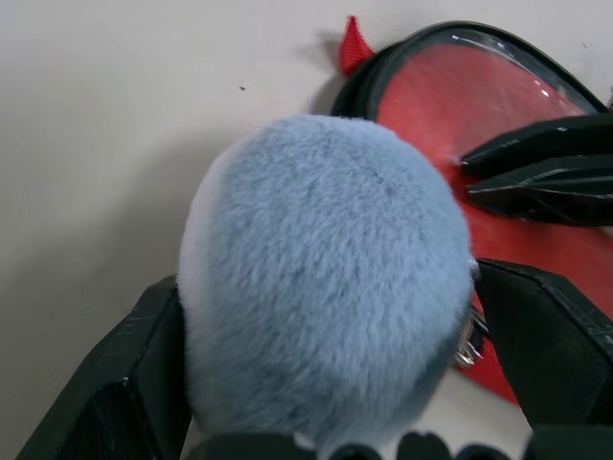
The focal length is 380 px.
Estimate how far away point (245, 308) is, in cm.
6.5
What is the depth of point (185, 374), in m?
0.072
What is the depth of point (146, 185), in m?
0.121
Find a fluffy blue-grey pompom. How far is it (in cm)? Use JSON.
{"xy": [326, 279], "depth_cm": 6.4}
